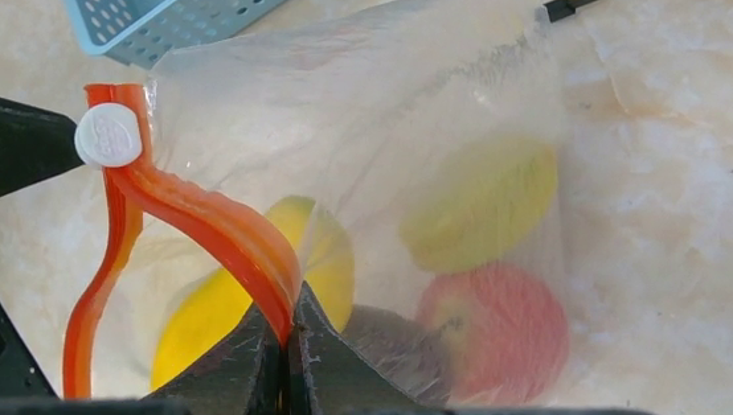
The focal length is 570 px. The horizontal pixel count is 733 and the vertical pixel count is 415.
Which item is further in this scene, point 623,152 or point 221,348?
point 623,152

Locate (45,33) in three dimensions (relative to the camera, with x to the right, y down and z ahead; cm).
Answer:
(-30.1, -16.4, 50.5)

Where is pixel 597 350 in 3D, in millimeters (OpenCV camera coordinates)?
(136, 85, 355)

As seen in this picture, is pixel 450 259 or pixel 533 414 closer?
pixel 533 414

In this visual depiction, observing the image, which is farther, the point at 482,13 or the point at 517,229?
the point at 482,13

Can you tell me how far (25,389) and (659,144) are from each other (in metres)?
0.513

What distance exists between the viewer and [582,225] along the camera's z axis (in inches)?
14.40

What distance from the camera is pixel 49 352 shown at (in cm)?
45.8

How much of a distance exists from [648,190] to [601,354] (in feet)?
0.333

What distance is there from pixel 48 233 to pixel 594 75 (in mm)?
446

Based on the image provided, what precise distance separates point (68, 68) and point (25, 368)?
269mm

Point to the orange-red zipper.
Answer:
[205, 214]

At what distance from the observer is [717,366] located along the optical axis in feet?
1.110

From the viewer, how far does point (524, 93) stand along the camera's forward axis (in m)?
0.383

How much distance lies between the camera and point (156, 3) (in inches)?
18.40

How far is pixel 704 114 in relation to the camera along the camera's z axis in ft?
1.171

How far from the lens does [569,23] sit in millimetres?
384

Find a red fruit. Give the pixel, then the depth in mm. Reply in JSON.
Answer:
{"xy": [496, 328], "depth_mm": 356}

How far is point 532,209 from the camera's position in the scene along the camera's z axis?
36.8 cm
